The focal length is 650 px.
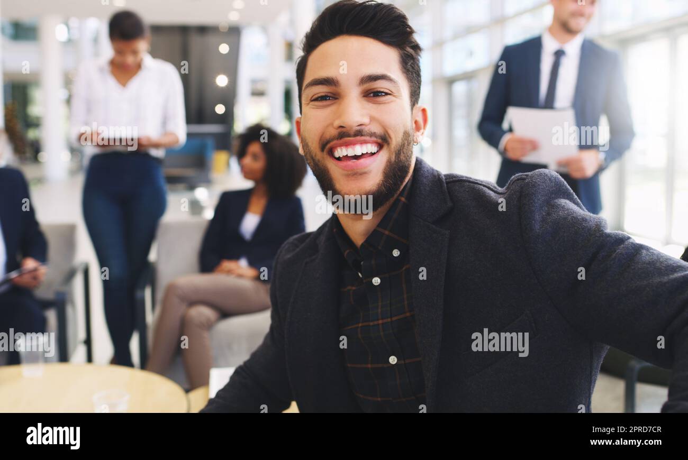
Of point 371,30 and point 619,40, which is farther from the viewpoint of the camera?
point 619,40

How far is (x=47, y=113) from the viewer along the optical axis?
1398 cm

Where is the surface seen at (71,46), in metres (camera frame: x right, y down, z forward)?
(-9.06, -6.09, 21.58)

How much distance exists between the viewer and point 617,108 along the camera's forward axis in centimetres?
244

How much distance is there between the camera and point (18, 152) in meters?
15.9

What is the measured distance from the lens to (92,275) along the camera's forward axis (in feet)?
19.1

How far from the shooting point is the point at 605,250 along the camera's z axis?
83 cm

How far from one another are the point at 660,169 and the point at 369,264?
6.23 m

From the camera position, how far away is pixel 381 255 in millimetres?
1107

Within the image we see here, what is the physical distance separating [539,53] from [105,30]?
1460 centimetres

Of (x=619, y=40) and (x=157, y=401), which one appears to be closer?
(x=157, y=401)

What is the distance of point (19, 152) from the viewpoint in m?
16.0

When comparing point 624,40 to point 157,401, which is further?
point 624,40

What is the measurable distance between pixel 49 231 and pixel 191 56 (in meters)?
11.2

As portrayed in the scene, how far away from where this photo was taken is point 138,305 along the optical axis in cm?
296

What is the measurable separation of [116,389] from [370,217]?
1283mm

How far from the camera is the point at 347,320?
1145mm

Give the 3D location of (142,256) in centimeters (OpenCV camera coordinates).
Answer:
(-100, 13, 324)

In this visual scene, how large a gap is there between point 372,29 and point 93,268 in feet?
18.5

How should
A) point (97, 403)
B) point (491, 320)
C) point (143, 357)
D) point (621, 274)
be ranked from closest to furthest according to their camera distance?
point (621, 274), point (491, 320), point (97, 403), point (143, 357)

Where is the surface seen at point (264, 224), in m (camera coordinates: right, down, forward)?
(-0.40, -0.02, 3.22)

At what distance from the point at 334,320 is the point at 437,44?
11470 mm

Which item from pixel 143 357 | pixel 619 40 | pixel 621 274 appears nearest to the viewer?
pixel 621 274
